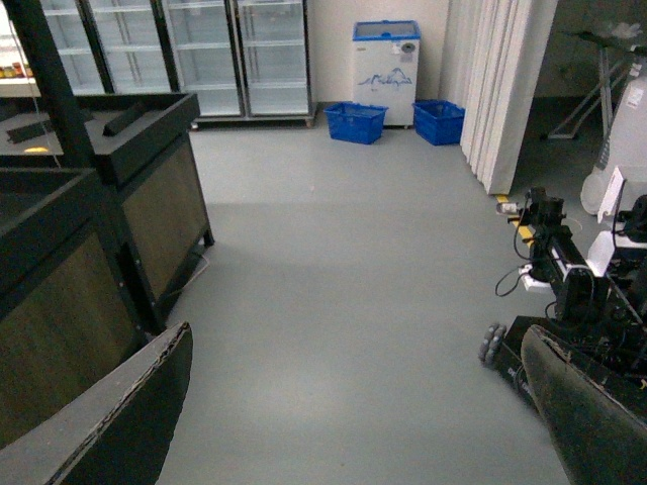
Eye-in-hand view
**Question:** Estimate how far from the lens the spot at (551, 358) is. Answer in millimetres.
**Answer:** Maybe 88 mm.

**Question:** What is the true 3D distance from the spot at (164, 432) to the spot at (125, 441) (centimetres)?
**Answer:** Approximately 1.5 cm.

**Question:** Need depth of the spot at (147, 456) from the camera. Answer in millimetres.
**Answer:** Looks like 80 mm.

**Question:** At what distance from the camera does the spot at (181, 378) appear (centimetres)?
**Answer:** About 9.3 cm from the camera.

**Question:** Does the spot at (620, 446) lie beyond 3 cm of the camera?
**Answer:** yes

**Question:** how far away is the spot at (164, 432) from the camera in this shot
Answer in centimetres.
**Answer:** It's about 8.6 cm away.

